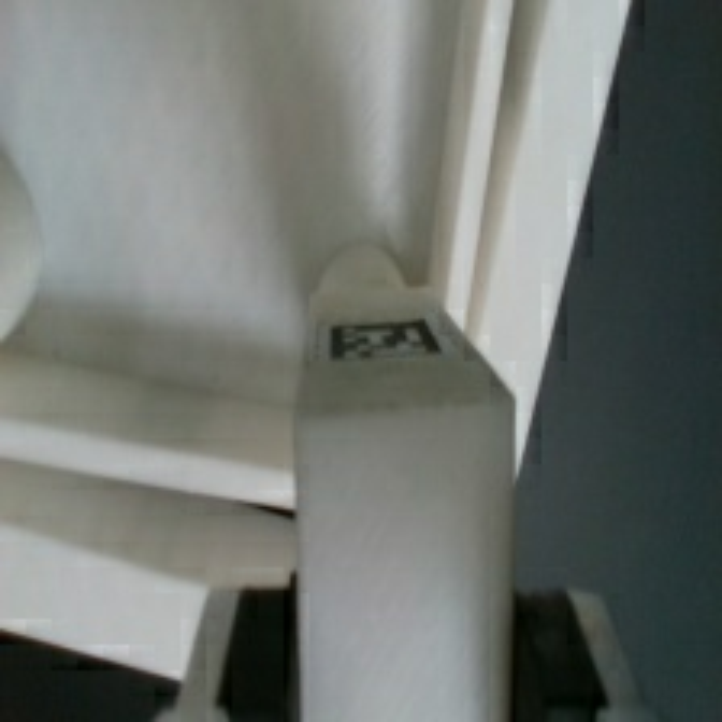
Is pixel 601,533 nearer the camera than pixel 227,539, or is it the reverse?
Answer:
pixel 227,539
How far from the camera would you say pixel 230,543 is in cm? Number only.
Answer:
15.9
If you stretched a string from the panel at 195,259 straight to pixel 604,185, how long would it be in cm? Number only.
Answer:
13.1
Work out how far pixel 468,262 is from pixel 336,272. In cm, please. Number only.
Answer:
4.0
Taking depth into account, what's the distance between pixel 601,533 and pixel 227,539 in cm? Number only.
Answer:
13.6
